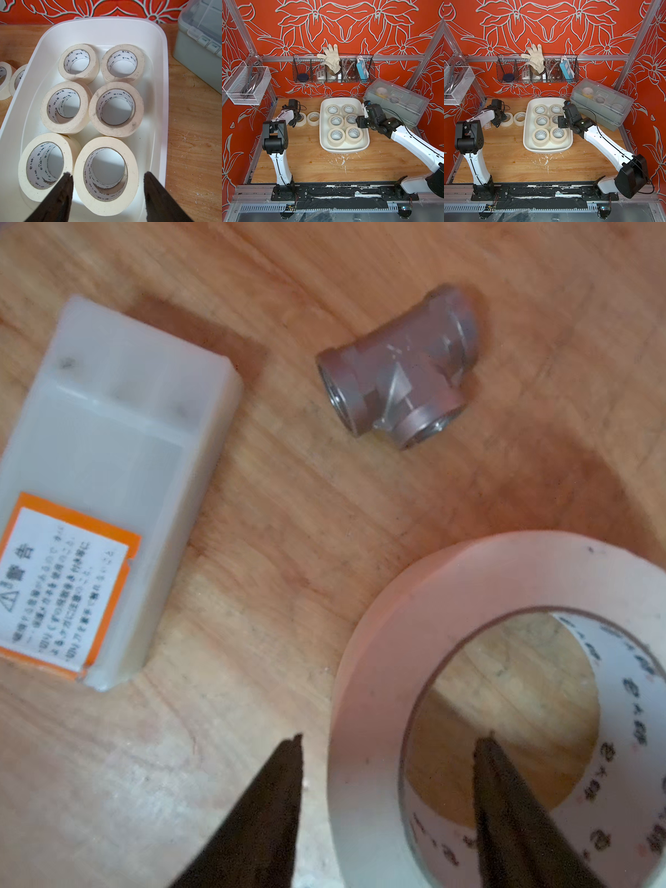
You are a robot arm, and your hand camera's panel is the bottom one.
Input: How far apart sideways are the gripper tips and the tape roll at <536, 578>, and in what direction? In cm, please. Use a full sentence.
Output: In the left-right direction, the tape roll at <536, 578> is displaced from the claw by 4.1 centimeters right.
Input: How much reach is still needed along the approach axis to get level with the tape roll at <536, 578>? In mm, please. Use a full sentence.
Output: Along the tool axis, the tape roll at <536, 578> sits beyond the tool tip by 22 millimeters.
